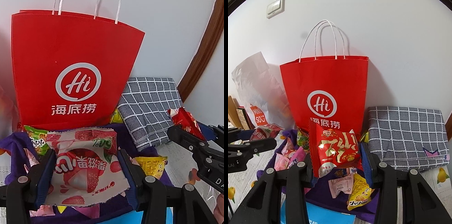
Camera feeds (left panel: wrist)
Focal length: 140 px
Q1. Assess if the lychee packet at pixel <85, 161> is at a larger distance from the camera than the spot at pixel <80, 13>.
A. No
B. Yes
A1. A.

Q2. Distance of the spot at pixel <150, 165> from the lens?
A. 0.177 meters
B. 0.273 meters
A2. B.

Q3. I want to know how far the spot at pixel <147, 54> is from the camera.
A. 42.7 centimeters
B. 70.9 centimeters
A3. A.

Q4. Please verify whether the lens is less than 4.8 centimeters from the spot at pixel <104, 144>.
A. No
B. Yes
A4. A.

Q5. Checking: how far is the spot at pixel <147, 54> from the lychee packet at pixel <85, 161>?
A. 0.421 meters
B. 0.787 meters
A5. A.

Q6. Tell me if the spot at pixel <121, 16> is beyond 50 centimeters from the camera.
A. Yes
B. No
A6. B.

